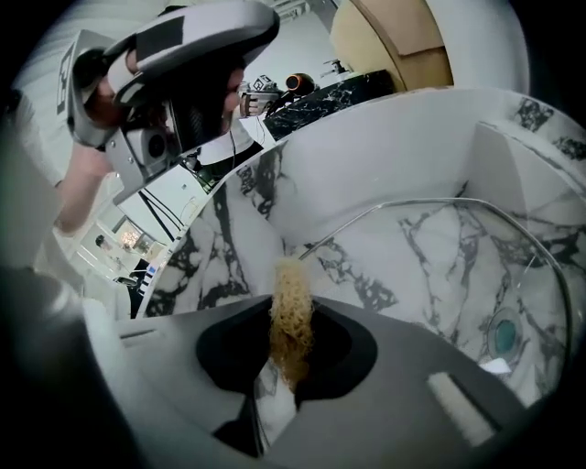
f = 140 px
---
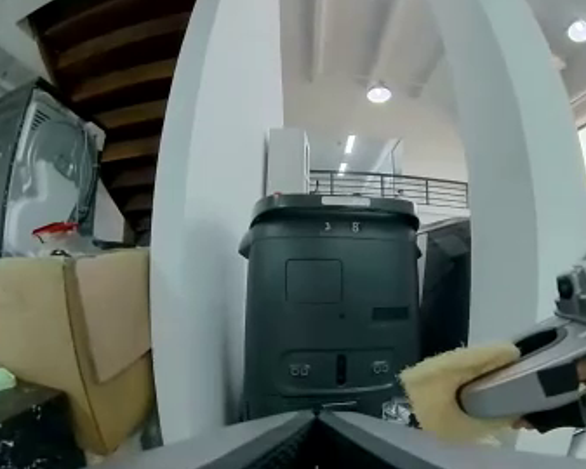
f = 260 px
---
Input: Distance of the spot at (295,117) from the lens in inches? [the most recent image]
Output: 211.4in
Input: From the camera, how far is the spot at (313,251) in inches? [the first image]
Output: 9.0in
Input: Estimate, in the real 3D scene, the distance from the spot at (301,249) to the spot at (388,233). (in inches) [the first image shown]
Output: 5.6in
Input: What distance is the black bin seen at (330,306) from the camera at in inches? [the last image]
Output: 27.3in
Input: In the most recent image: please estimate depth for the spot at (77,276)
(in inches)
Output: 16.9in
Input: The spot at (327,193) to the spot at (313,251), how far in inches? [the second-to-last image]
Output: 4.0in
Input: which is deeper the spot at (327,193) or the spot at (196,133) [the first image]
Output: the spot at (327,193)
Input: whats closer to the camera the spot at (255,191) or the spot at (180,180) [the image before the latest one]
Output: the spot at (255,191)
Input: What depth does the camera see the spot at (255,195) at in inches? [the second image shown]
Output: 64.0in
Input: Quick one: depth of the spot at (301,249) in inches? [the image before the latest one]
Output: 9.5in
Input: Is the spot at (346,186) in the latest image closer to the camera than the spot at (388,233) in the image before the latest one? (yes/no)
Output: no
